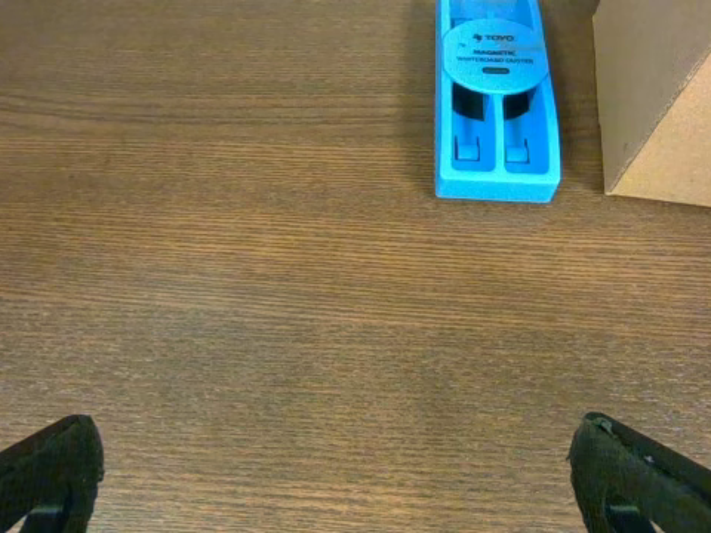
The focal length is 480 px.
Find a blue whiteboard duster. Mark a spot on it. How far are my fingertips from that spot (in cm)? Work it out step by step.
Where the fingertips would meet: pixel (337, 438), depth ≈ 9.5 cm
Blue whiteboard duster: pixel (496, 113), depth ≈ 22.2 cm
Ahead = object depth − fingertip depth = 22.2 − 9.5 = 12.7 cm
Right of the fingertips ≈ 7.3 cm
Down from the fingertips ≈ -10.5 cm
Distance = √(ahead² + right² + down²) = √(12.7² + 7.3² + (-10.5)²) = 18.0 cm
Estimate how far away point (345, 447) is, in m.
0.178
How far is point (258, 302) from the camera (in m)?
0.208
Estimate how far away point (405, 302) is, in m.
0.205
